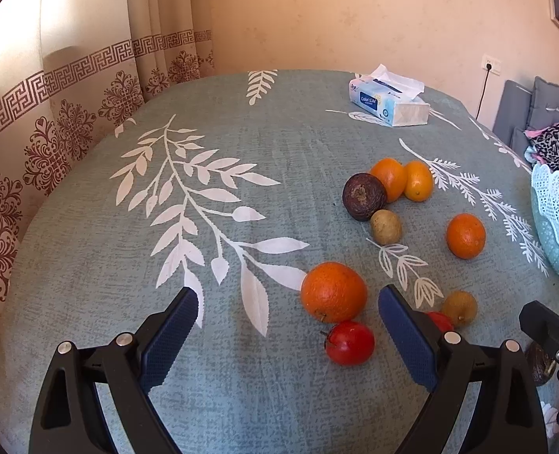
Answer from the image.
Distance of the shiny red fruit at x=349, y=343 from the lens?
11.3 centimetres

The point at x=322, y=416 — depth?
10.0 centimetres

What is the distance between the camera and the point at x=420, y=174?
19.9 centimetres

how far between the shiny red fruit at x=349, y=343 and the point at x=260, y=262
8.8 centimetres

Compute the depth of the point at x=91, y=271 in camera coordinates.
16.3 centimetres

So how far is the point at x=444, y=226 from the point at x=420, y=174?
5.6 centimetres

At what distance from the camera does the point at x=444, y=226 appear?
19.1 centimetres

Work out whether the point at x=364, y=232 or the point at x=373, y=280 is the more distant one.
the point at x=364, y=232

